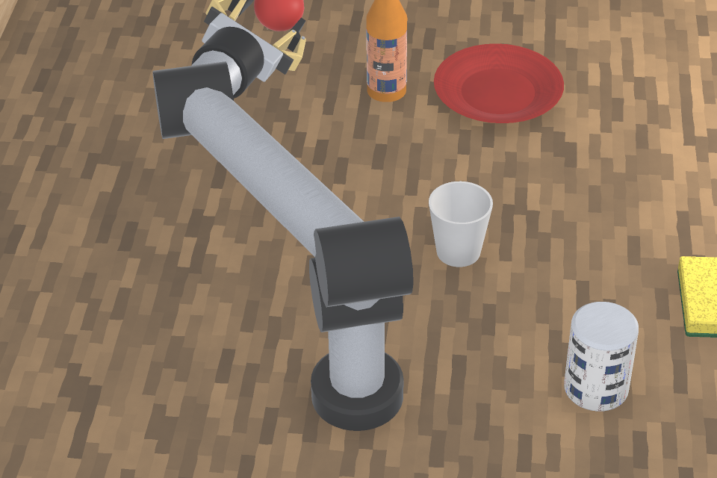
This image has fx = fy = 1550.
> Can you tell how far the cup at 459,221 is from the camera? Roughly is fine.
2.0 meters
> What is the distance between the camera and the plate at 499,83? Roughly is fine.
2.2 meters
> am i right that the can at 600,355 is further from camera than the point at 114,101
no
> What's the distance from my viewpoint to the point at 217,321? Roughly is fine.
1.9 meters
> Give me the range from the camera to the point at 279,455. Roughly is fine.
1.7 meters
